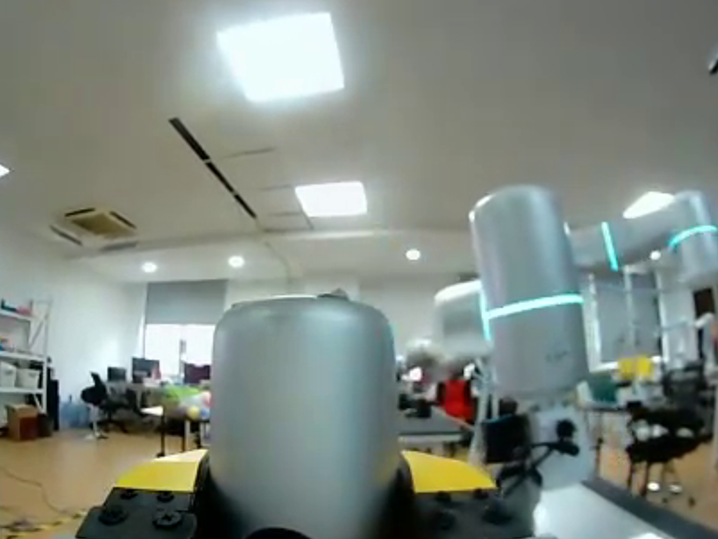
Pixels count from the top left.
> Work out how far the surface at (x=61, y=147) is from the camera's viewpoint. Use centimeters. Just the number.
221
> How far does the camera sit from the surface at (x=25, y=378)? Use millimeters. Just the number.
3054
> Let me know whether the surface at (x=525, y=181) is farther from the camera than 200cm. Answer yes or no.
yes
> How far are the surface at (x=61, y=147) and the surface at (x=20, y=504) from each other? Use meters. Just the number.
2.66
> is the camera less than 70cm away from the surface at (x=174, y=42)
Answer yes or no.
no
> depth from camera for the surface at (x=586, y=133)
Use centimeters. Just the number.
249
